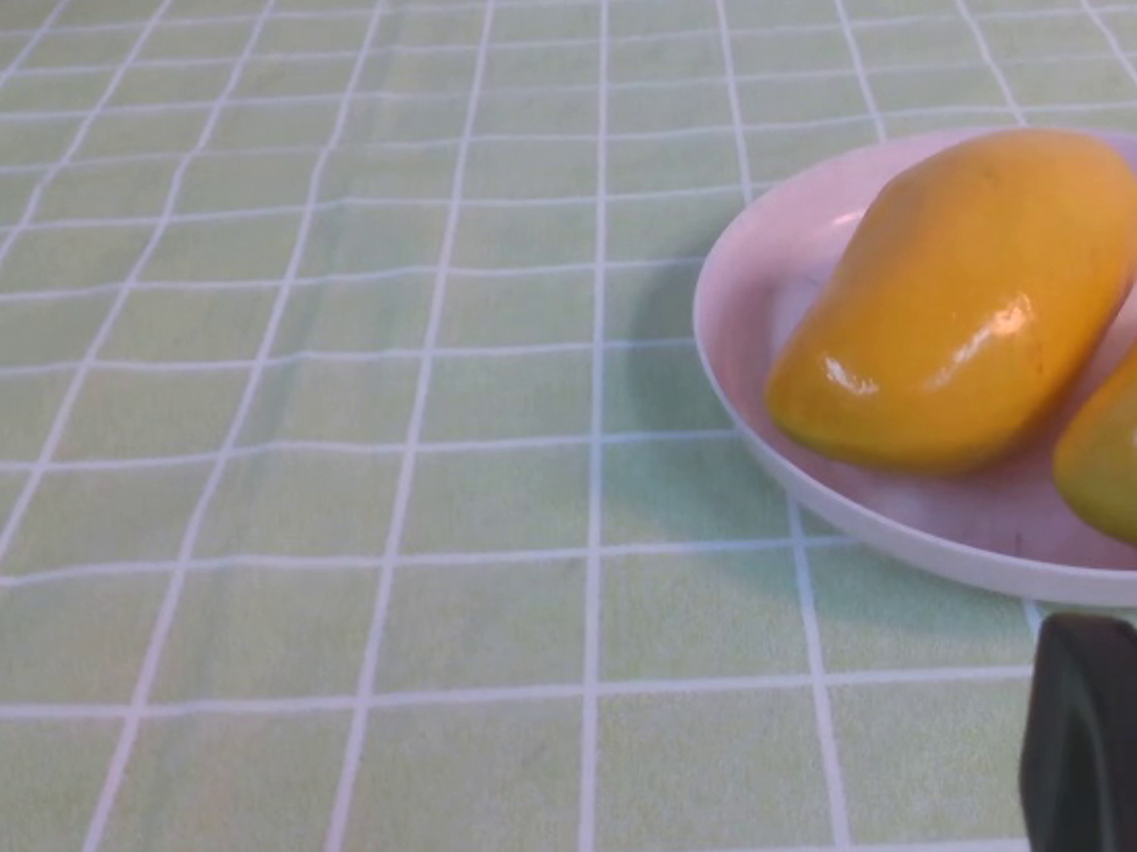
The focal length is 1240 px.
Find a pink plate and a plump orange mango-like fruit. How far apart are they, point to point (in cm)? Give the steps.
Pink plate: at (999, 530), depth ≈ 29.1 cm
Plump orange mango-like fruit: at (980, 282), depth ≈ 27.9 cm
Offset in the image plane ≈ 5.7 cm
Depth offset = 29.1 - 27.9 = 1.2 cm
Total distance = sqrt(offset in the image plane^2 + depth offset^2) = sqrt(5.7^2 + 1.2^2) = 5.8 cm
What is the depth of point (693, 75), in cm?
48.2
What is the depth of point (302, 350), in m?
0.36
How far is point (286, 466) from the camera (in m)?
0.33
